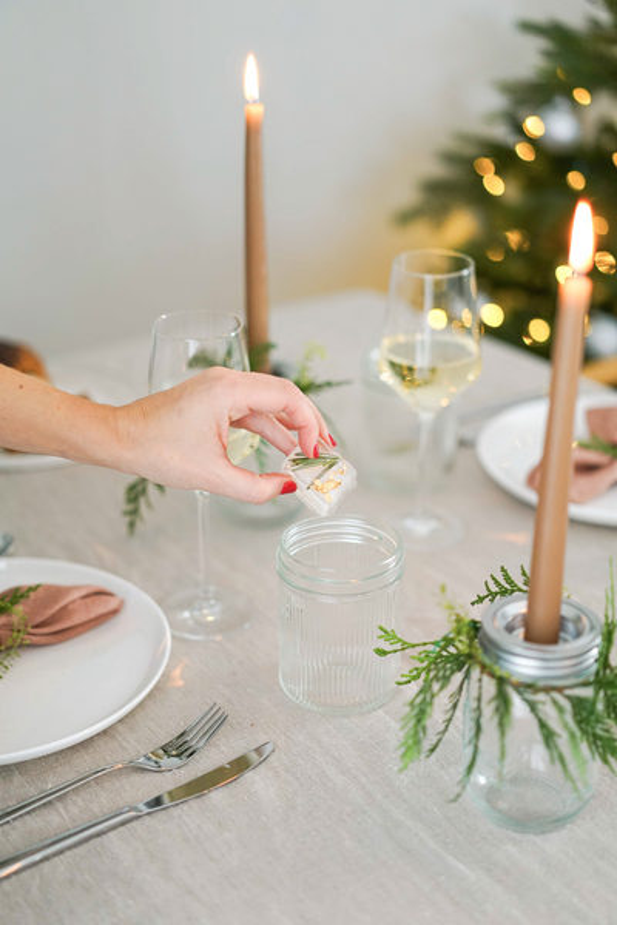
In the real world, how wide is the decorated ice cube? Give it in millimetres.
roughly 40 mm
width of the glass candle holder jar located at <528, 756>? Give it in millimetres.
roughly 62 mm
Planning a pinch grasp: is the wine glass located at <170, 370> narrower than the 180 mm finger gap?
yes
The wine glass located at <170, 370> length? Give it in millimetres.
roughly 224 mm
